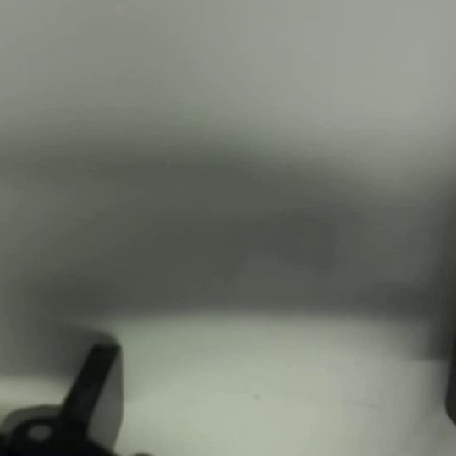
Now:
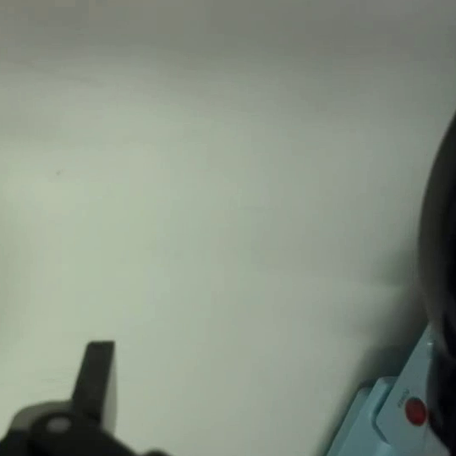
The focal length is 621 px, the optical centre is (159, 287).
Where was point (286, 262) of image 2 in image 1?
out of view
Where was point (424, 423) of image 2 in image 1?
out of view
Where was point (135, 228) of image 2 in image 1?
out of view
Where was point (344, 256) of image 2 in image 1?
out of view
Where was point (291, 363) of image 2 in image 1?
out of view
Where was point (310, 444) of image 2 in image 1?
out of view
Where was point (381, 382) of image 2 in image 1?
out of view
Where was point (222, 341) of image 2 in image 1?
out of view
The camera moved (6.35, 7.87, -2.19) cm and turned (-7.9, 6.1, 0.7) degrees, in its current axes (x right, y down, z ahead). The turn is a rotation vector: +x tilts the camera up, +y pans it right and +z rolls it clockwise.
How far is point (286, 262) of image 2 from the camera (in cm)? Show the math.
Same point in image 1: out of view, so can't triangulate
Depth by eye ≈ 28.4 cm
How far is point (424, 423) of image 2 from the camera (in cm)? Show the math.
Same point in image 1: out of view, so can't triangulate
Depth by eye ≈ 28.5 cm
